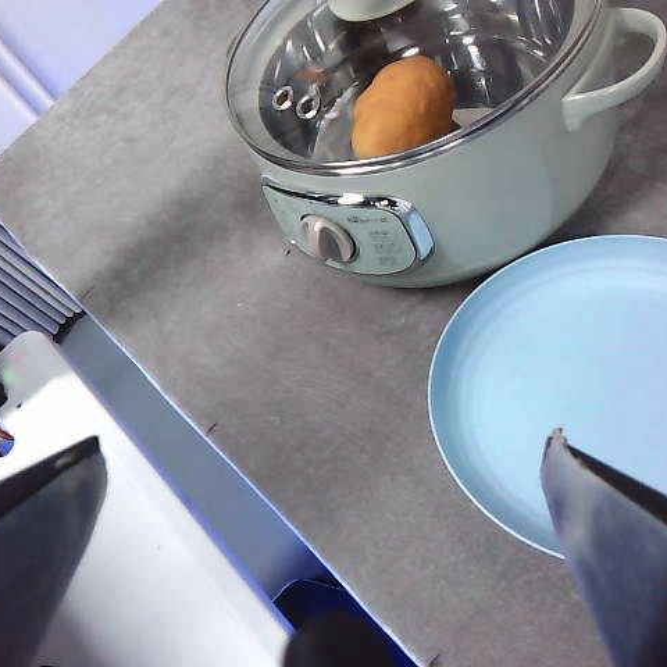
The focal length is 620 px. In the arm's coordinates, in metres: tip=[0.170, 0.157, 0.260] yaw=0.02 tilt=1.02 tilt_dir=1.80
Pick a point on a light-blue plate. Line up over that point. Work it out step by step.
Light-blue plate: pixel (619, 341)
Spot straight below the gripper: (475, 643)
Gap right in the picture ≈ 0.107 m
Gap up in the picture ≈ 0.157 m
Picture right, in the arm's axes = (cos(yaw), sin(yaw)) = (cos(0.02), sin(0.02)) = (1.000, 0.020)
Picture up, in the arm's axes = (-sin(yaw), cos(yaw)) = (-0.020, 1.000)
Move = gap right * picture right + gap up * picture up = 0.107 * (1.000, 0.020) + 0.157 * (-0.020, 1.000) = (0.104, 0.159) m
New position = tip + move = (0.170, 0.157) + (0.104, 0.159) = (0.274, 0.316) m
Length of the move = sqrt(0.104^2 + 0.159^2) = 0.190 m
Lined up already (within 0.02 m)? 0.190 >= 0.02, so no
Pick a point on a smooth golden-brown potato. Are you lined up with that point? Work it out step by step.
Smooth golden-brown potato: pixel (403, 111)
Spot straight below the gripper: (475, 643)
Gap right in the picture ≈ 0.007 m (measured parallel to the ground, though from here the point appears left of the landing spot)
Gap up in the picture ≈ 0.287 m
Picture right, in the arm's axes = (cos(yaw), sin(yaw)) = (cos(0.02), sin(0.02)) = (1.000, 0.020)
Picture up, in the arm's axes = (-sin(yaw), cos(yaw)) = (-0.020, 1.000)
Move = gap right * picture right + gap up * picture up = 0.007 * (1.000, 0.020) + 0.287 * (-0.020, 1.000) = (0.001, 0.287) m
New position = tip + move = (0.170, 0.157) + (0.001, 0.287) = (0.171, 0.444) m
Length of the move = sqrt(0.001^2 + 0.287^2) = 0.287 m
Lined up (within 0.02 m)? 0.287 >= 0.02, so no
